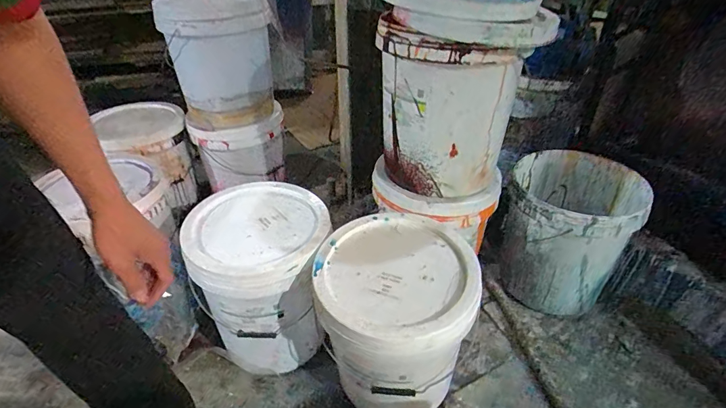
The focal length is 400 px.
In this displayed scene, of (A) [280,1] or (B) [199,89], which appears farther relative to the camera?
(A) [280,1]

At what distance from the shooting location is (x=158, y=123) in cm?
130.7

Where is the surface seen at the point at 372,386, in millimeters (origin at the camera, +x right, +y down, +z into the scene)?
(18, 351, 773)

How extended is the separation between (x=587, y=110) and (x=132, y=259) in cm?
132.8

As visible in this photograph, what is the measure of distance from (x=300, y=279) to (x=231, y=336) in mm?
236

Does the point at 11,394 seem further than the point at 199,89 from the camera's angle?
No

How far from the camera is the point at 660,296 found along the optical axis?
1.037 meters

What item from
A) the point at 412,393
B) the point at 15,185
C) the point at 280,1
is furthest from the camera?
the point at 280,1

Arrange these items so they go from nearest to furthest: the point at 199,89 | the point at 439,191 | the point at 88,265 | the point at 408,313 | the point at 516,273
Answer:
the point at 88,265 → the point at 408,313 → the point at 439,191 → the point at 516,273 → the point at 199,89

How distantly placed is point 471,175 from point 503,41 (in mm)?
280

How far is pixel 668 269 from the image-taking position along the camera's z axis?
102.8 centimetres

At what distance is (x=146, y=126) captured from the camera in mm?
1289

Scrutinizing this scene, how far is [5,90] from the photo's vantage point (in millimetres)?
370

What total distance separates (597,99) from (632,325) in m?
0.676

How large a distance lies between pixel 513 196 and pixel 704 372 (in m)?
0.589

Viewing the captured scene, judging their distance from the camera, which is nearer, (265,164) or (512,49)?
(512,49)

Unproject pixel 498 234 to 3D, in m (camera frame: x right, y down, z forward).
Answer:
(0.374, 0.083, 1.113)

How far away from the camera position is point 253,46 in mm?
1199

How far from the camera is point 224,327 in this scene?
2.899ft

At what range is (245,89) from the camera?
1.234m

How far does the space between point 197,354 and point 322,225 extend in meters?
0.485

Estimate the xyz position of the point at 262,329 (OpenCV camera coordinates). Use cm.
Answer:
(-21.3, 26.6, 85.6)

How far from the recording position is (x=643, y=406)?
895mm
